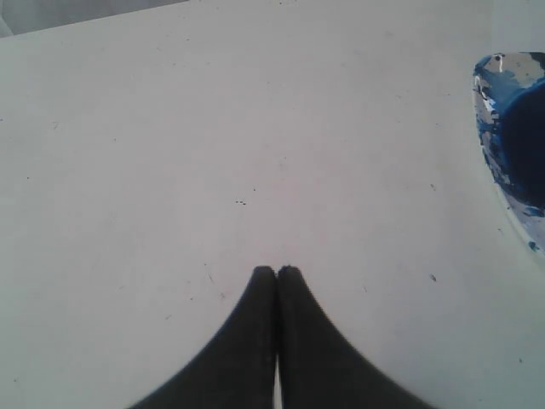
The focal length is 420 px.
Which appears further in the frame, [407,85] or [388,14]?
[388,14]

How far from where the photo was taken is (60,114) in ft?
1.521

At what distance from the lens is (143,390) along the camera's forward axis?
9.22 inches

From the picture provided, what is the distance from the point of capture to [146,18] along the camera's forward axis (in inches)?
25.31

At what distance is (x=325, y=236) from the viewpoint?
0.921 ft

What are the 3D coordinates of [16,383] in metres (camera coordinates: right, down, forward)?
(-0.150, 0.117, 0.250)

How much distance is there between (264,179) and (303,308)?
241 millimetres

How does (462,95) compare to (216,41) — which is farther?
(216,41)

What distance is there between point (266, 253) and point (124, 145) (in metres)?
0.199

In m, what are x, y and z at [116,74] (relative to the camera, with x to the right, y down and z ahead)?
(-0.188, -0.136, 0.515)

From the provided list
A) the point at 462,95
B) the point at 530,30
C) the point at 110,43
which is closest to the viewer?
the point at 462,95

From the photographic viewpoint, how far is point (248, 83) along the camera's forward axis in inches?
17.44

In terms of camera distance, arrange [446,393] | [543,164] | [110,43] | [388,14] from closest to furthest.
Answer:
[446,393], [543,164], [388,14], [110,43]

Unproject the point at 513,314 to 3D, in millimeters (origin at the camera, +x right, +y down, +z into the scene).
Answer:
(128, 68, 224)

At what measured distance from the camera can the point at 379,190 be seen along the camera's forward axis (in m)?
0.301

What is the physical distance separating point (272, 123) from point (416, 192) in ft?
0.482

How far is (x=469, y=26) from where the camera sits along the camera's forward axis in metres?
0.443

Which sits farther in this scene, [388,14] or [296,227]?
[388,14]

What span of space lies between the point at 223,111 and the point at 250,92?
0.038 metres

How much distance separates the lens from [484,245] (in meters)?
0.256

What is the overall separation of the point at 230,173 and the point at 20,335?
0.592 ft

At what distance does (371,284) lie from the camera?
25.1 cm

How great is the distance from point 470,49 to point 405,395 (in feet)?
1.390
